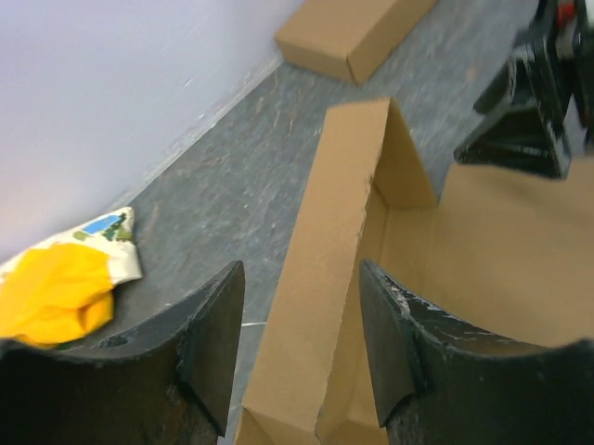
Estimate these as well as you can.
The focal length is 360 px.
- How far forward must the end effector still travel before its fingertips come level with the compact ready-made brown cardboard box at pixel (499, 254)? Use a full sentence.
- Moving straight along its axis, the tool tip reaches the level of the compact ready-made brown cardboard box at pixel (499, 254) after 136 millimeters.
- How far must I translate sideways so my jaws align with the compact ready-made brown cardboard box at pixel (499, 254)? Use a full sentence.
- For the fingers to line up with the compact ready-made brown cardboard box at pixel (499, 254), the hand should shift 214 millimeters to the right.
